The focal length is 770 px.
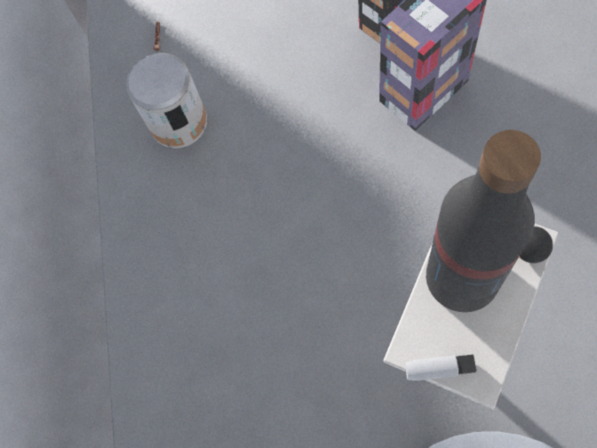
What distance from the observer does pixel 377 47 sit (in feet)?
3.25

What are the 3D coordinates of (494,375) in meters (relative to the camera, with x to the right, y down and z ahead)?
(0.152, 0.117, 0.594)

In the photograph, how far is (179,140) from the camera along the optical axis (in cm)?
93.9

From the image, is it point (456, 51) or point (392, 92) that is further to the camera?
point (392, 92)

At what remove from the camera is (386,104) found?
0.95 meters

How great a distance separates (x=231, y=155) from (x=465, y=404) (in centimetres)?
40.6

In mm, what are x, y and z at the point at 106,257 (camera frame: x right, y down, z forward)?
(-232, 40, 922)

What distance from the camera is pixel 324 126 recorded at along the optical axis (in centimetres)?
95.7

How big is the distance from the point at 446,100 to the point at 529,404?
37.5 centimetres

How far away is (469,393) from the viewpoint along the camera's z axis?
59.1 centimetres

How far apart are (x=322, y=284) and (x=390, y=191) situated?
140 mm

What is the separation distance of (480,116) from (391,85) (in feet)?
0.41

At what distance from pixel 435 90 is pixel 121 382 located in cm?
49.3

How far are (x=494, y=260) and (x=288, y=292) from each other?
42.9 centimetres

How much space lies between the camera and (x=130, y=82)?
0.88 m

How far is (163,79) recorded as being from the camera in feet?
2.86

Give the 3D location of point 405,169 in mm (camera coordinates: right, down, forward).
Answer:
(130, -66, 927)

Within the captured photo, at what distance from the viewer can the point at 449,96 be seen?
94.5 cm

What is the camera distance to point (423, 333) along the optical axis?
0.61 meters
